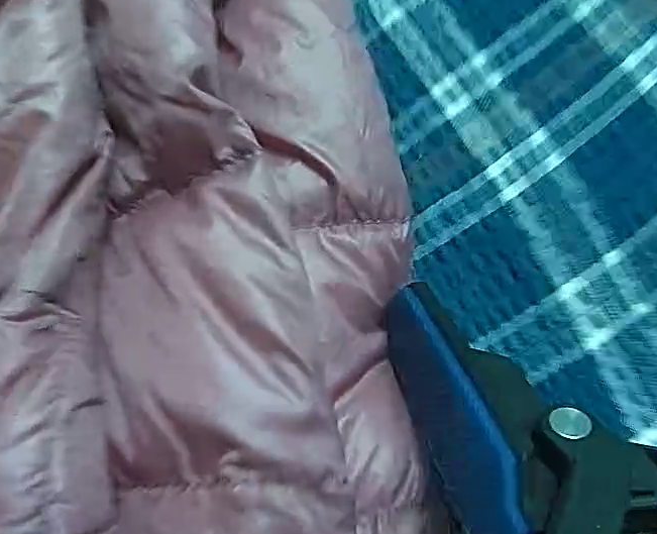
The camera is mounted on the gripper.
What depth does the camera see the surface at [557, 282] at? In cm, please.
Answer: The depth is 12.4 cm.
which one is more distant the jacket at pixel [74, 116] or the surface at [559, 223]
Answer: The surface at [559, 223] is farther.
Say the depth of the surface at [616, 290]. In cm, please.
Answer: Roughly 11.9 cm from the viewpoint.
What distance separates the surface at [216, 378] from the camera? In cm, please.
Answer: The depth is 9.6 cm.
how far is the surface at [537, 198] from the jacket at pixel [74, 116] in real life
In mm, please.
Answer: Best guess: 97 mm.
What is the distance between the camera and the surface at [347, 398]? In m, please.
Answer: It's about 0.106 m away.
